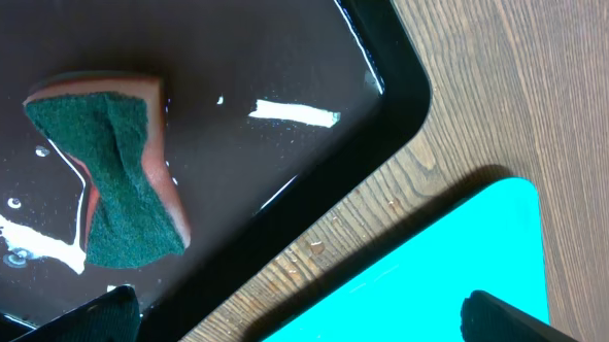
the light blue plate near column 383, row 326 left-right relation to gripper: Right
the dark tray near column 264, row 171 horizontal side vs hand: Left
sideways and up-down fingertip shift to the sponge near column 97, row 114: Left: 8 cm, then up: 4 cm
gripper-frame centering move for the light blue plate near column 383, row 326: Right: 8 cm, then down: 19 cm
